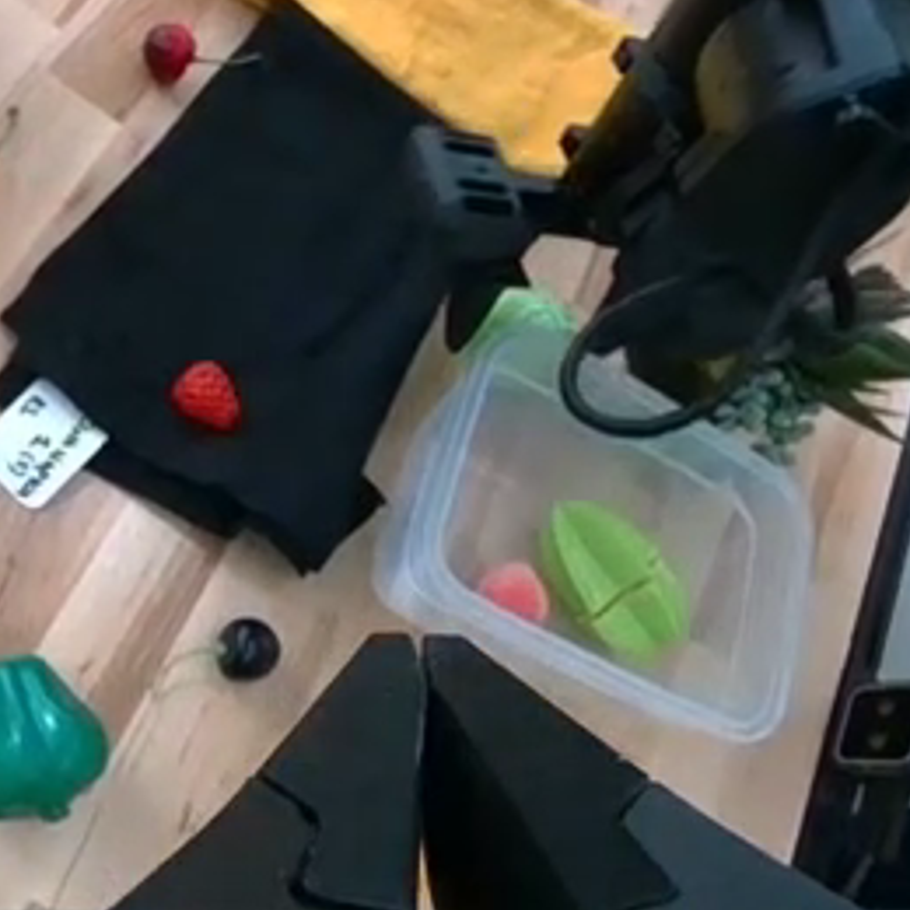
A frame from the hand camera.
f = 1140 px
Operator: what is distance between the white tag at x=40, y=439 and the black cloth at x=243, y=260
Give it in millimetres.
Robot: 122 millimetres
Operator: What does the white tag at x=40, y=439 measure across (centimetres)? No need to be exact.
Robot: 4 centimetres
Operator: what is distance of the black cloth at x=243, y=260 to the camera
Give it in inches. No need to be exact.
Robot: 19 inches
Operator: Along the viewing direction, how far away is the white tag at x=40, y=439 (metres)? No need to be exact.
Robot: 0.44 metres
